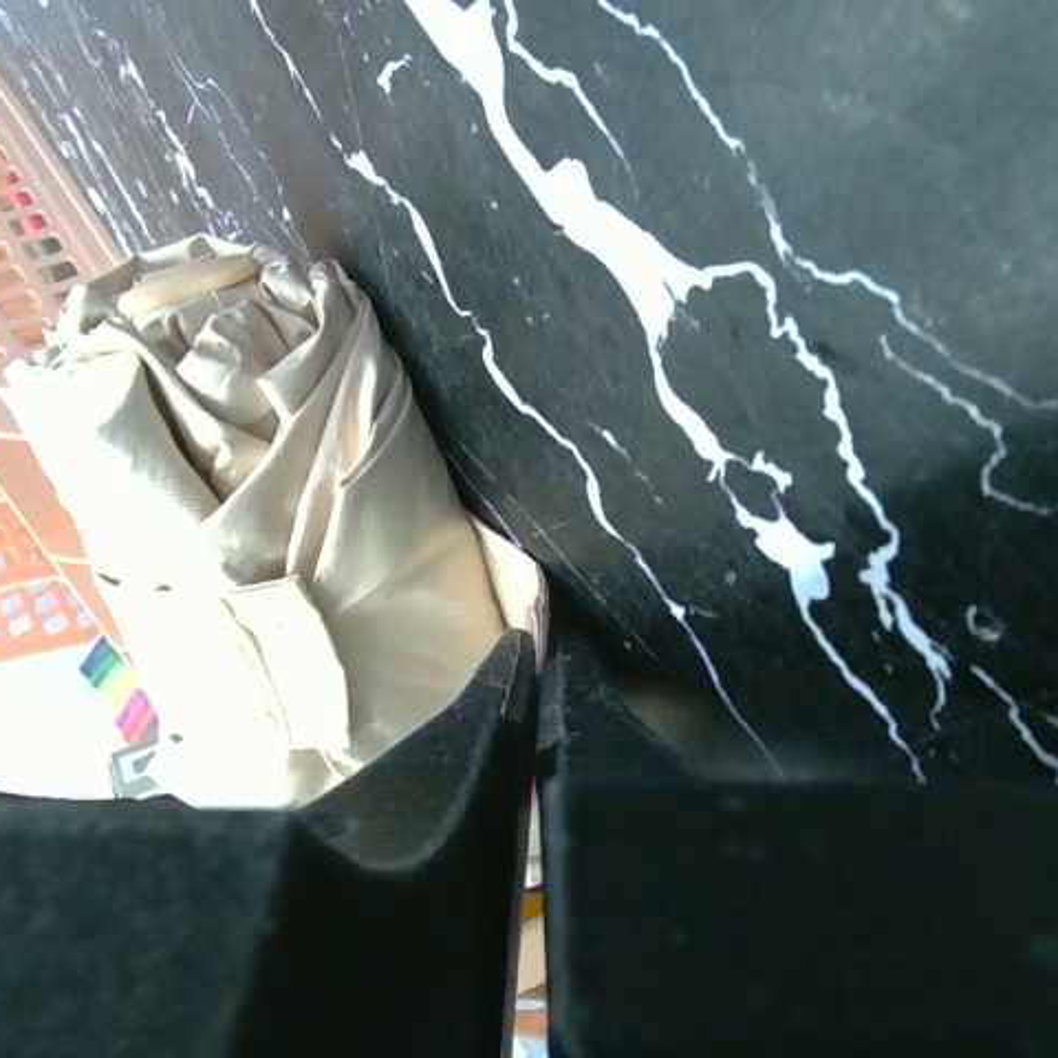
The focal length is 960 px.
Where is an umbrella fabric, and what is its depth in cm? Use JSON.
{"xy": [311, 594], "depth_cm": 14.9}
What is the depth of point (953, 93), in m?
0.053
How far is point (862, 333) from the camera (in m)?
0.068
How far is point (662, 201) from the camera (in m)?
0.079
